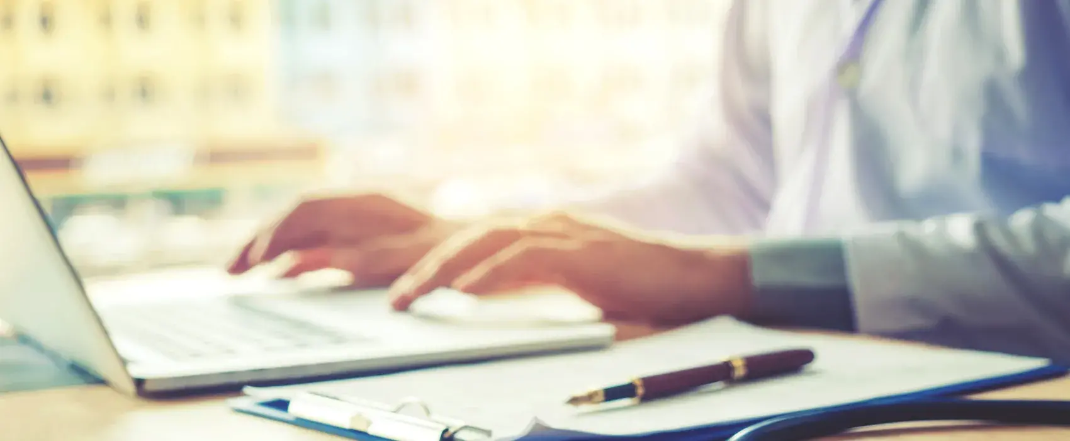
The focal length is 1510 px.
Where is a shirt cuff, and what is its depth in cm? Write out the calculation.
Position in the image: (802, 284)
Edges: (750, 255), (853, 312)
Size in the image = √((853 - 750)² + (312 - 255)²) = 118 px
Actual size ≈ 6.7 cm
Distance from the camera = focal length × actual size / size in the image = 1510 × 6.7 / 118 = 85.7 cm
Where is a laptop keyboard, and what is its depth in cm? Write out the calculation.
Position in the image: (217, 330)
Edges: (104, 321), (367, 338)
Size in the image = √((367 - 104)² + (338 - 321)²) = 264 px
Actual size ≈ 14.5 cm
Distance from the camera = focal length × actual size / size in the image = 1510 × 14.5 / 264 = 82.9 cm
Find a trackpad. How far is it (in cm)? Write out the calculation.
Position in the image: (506, 309)
Edges: (410, 306), (600, 310)
Size in the image = √((600 - 410)² + (310 - 306)²) = 190 px
Actual size ≈ 11.4 cm
Distance from the camera = focal length × actual size / size in the image = 1510 × 11.4 / 190 = 90.6 cm
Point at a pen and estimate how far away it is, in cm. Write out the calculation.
Position in the image: (700, 377)
Edges: (567, 402), (813, 355)
Size in the image = √((813 - 567)² + (402 - 355)²) = 250 px
Actual size ≈ 11.4 cm
Distance from the camera = focal length × actual size / size in the image = 1510 × 11.4 / 250 = 68.9 cm
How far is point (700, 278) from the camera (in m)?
0.873
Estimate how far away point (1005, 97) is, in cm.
94.0
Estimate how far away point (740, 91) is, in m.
1.218
